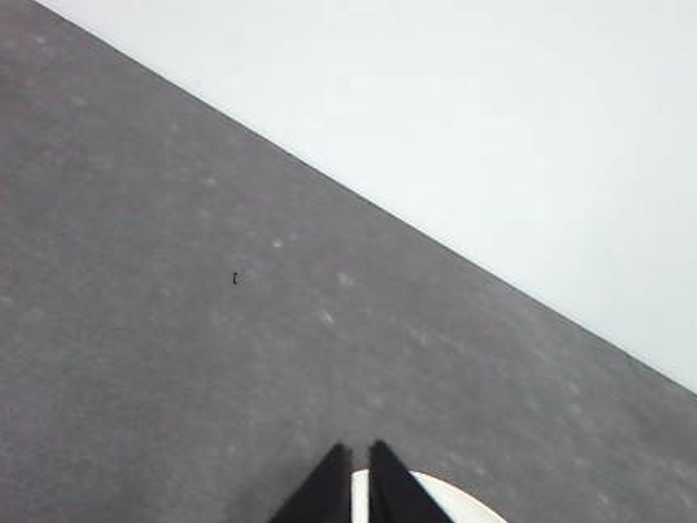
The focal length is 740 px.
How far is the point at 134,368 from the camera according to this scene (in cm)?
38.9

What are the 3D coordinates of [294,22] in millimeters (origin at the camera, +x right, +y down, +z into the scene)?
(-50, -222, 699)

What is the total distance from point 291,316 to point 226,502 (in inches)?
7.24

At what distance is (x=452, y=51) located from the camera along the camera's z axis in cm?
72.0

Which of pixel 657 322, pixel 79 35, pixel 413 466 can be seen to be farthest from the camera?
pixel 657 322

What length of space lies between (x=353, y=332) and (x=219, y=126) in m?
0.270

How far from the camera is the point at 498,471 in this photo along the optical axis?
52.1 centimetres

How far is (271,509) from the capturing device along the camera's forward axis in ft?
1.203

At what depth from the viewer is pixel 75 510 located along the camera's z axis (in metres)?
0.304

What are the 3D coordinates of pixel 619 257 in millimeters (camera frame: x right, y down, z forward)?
(306, -4, 833)

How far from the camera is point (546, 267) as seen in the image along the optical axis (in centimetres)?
84.0

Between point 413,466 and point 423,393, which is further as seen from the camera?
point 423,393

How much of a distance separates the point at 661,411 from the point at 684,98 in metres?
0.337

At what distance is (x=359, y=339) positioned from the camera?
0.552 m

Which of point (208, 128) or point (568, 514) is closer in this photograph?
point (568, 514)

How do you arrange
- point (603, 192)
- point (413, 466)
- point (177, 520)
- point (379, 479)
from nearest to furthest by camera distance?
1. point (379, 479)
2. point (177, 520)
3. point (413, 466)
4. point (603, 192)

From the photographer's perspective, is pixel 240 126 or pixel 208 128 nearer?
pixel 208 128

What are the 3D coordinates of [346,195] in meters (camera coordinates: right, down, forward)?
(-0.002, -0.068, 0.767)

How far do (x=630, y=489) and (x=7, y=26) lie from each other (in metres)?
0.640

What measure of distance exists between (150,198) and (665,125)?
523mm

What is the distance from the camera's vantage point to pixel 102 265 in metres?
0.440

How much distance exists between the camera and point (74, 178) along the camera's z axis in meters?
0.495

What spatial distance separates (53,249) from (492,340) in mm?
413
